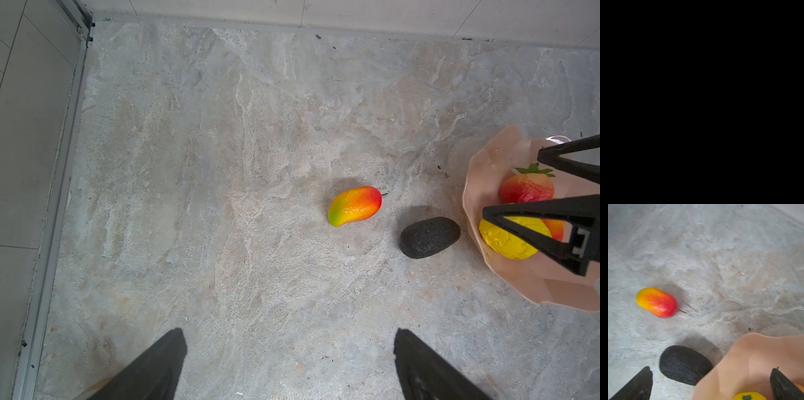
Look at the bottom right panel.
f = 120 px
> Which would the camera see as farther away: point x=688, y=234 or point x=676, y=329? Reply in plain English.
Looks like point x=688, y=234.
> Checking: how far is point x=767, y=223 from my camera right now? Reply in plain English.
Point x=767, y=223 sits about 26.7 centimetres away.
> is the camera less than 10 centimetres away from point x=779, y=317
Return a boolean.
false
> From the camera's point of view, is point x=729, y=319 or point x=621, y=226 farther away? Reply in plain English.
The more distant is point x=621, y=226.
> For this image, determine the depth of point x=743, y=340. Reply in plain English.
It's roughly 15.9 centimetres from the lens.
